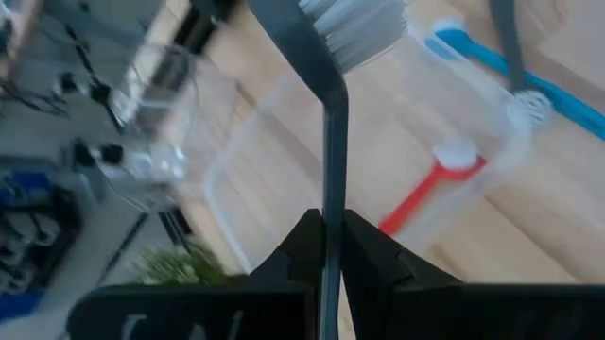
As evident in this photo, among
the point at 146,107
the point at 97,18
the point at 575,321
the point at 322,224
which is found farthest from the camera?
the point at 97,18

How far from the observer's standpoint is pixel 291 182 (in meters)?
0.453

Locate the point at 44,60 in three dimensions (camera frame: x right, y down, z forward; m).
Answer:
(-2.331, -1.005, 2.714)

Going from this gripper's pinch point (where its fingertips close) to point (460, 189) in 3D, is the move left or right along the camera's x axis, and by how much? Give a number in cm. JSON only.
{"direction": "right", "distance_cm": 16.1}

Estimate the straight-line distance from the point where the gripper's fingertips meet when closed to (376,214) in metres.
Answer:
0.285

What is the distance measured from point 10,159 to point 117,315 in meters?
3.010

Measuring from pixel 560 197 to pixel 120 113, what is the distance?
57.0cm

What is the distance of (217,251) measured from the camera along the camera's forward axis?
1.724ft

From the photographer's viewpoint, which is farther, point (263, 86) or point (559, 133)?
point (263, 86)

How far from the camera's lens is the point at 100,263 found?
236.9 centimetres

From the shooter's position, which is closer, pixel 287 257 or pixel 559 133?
pixel 287 257

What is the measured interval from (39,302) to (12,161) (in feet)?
5.052

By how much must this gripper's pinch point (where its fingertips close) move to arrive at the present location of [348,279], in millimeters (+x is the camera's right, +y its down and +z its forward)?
(3, 12, -20)

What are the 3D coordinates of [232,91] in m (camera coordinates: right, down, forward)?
(-0.126, -0.141, 0.527)

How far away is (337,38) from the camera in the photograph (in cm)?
7.8

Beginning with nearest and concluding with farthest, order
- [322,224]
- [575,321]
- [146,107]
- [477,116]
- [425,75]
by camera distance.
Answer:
[575,321], [322,224], [477,116], [425,75], [146,107]

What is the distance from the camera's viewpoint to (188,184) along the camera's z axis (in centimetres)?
56.8

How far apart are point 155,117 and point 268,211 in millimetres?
267

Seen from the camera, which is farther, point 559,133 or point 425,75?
point 425,75

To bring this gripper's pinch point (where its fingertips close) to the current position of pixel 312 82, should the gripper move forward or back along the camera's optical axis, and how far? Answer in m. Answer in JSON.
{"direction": "back", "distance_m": 0.026}

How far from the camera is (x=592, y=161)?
278 mm

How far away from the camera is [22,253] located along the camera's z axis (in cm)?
237.9

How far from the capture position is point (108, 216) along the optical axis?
2.364 metres

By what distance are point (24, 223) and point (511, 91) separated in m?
3.131

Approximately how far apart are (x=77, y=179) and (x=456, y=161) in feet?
10.367

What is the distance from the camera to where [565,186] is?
28.7 centimetres

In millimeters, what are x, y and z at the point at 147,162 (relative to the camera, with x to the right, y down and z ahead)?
(-234, -15, 454)
